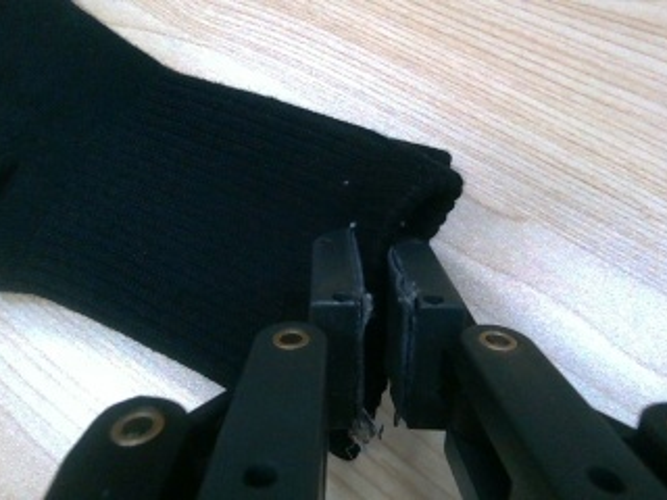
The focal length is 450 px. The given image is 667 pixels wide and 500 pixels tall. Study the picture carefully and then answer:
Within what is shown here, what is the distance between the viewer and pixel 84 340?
121 mm

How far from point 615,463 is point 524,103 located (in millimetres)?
116

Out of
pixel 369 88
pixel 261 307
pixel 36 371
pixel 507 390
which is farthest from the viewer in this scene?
pixel 369 88

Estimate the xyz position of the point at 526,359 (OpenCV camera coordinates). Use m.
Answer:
(0.028, 0.016, 0.067)

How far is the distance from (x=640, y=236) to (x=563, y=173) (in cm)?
2.6

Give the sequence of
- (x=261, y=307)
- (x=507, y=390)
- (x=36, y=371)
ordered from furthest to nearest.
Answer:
(x=36, y=371) → (x=261, y=307) → (x=507, y=390)

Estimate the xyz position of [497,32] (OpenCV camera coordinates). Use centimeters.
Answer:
(5.3, -7.1, 14.8)

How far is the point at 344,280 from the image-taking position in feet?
0.27

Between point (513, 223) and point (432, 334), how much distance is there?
6.5 centimetres

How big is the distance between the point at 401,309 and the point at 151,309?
0.06 metres

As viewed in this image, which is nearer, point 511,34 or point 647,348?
point 647,348

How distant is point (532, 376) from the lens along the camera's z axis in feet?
0.21

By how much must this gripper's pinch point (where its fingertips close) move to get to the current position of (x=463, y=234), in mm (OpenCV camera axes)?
(30, -11, 14)

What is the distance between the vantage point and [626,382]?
4.43 inches

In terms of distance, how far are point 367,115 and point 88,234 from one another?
0.09 meters

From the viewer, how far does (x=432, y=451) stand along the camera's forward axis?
4.31 inches

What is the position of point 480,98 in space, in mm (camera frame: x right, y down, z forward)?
(45, -47, 140)

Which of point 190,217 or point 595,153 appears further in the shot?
point 595,153

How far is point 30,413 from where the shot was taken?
0.12 meters

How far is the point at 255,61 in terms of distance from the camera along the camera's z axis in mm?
148

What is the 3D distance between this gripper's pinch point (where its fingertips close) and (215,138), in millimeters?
52

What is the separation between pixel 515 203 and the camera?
0.422 feet

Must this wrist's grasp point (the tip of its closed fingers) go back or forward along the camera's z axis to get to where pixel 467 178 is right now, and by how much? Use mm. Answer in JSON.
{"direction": "forward", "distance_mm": 19}

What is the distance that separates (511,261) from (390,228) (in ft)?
0.15

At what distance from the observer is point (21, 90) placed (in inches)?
5.37

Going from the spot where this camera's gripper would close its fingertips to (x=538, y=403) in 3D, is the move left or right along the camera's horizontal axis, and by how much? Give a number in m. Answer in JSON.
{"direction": "right", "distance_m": 0.020}
